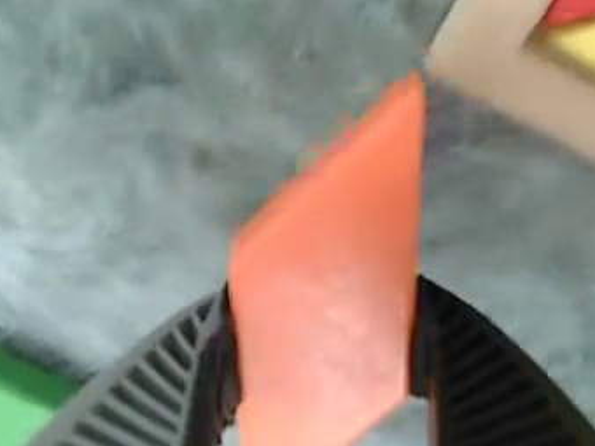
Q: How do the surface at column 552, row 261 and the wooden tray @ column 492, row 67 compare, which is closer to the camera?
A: wooden tray @ column 492, row 67
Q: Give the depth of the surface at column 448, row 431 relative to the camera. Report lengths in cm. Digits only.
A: 9.3
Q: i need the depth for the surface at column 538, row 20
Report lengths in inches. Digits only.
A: 4.2
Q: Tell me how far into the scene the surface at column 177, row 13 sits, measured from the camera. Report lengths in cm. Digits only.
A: 11.0
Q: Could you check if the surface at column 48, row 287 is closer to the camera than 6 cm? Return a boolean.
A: False
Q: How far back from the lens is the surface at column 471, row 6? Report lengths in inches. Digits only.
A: 4.1
